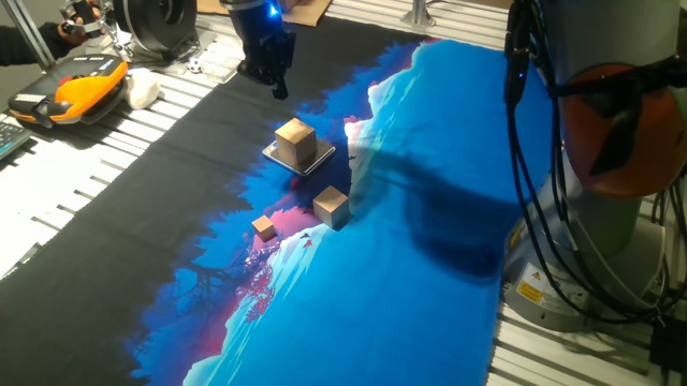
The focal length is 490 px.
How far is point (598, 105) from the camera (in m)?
0.48
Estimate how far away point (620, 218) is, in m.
0.54
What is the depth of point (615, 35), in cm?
45.7
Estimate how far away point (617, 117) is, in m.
0.48
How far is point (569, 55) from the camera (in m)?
0.49
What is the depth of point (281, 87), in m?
0.82
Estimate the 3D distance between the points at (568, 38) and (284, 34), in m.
0.46
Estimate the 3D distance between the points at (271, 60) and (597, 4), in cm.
47.4
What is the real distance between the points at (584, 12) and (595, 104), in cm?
8.8
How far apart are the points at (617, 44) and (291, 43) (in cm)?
50.3
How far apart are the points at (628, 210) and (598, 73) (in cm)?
15.2
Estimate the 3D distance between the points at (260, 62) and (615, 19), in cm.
49.7
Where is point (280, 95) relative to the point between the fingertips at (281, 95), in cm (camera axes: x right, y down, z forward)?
0.0, 0.3, -1.5
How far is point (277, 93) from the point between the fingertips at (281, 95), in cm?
2.2
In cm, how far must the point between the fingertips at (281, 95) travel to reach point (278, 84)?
3.5
